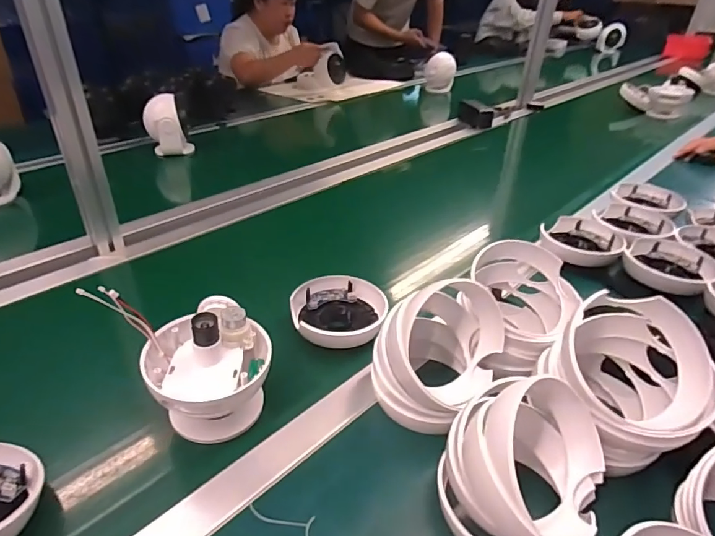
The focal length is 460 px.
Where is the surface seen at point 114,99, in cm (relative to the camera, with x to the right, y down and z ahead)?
(-66.8, -46.2, 121.7)

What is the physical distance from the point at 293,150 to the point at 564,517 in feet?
5.956

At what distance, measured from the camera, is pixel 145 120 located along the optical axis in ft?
3.644

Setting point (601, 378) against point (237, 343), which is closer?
point (237, 343)

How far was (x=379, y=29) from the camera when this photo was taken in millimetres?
2455

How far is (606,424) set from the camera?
0.373 metres

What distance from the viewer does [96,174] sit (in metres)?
0.654

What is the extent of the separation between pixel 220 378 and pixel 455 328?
9.64 inches

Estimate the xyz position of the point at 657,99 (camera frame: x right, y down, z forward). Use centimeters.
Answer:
(97.0, -54.5, 154.9)

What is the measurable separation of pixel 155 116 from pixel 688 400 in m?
1.139

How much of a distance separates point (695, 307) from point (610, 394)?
0.246 meters

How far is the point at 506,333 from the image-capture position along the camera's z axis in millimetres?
473

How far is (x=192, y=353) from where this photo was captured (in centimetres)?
41.9

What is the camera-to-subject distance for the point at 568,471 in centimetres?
38.6

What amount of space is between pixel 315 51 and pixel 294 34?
574 millimetres

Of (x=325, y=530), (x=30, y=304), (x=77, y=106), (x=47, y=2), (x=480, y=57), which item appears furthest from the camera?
(x=480, y=57)

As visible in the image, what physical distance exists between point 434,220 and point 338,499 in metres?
1.484

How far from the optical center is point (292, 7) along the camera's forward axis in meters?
1.878

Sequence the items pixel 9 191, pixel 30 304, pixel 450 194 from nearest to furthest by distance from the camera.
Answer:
1. pixel 30 304
2. pixel 9 191
3. pixel 450 194

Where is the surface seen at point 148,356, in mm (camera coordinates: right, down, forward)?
(-200, 85, 424)

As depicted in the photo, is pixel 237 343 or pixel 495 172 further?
pixel 495 172

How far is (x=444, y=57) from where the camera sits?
1.795 metres

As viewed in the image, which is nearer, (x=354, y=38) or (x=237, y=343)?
(x=237, y=343)
